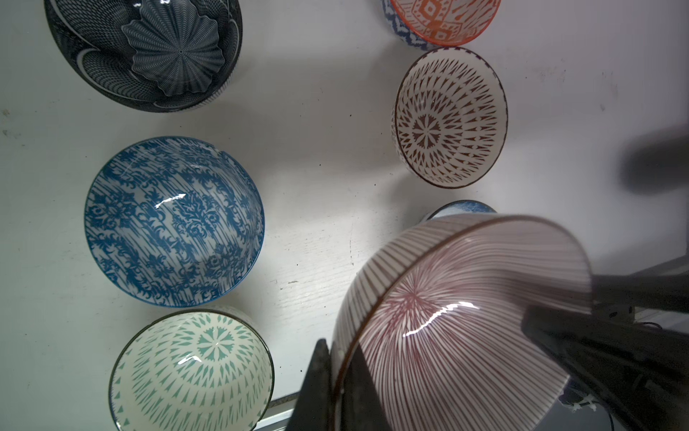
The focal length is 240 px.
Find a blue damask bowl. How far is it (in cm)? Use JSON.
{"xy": [175, 220], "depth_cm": 21.6}
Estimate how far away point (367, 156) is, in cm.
25.8
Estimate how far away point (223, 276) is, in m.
0.202
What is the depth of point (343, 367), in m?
0.070
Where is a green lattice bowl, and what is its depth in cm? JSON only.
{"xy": [192, 378], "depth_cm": 23.6}
